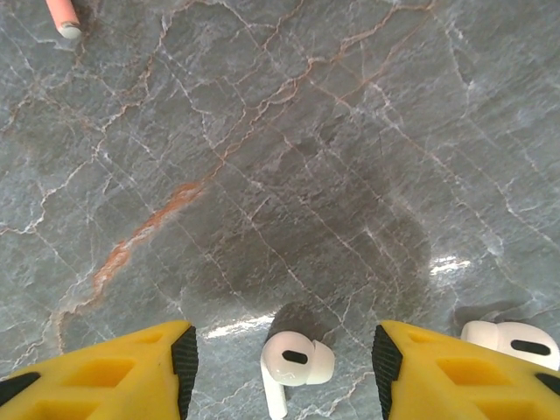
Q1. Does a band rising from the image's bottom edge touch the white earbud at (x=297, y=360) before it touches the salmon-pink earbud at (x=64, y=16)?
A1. yes

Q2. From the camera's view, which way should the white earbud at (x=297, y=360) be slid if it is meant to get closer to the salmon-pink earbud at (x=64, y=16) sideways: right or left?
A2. left

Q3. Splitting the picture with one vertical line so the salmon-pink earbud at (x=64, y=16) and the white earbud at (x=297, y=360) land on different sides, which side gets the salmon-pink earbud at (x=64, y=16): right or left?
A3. left

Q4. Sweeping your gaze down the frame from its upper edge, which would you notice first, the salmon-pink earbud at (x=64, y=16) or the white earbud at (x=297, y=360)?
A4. the salmon-pink earbud

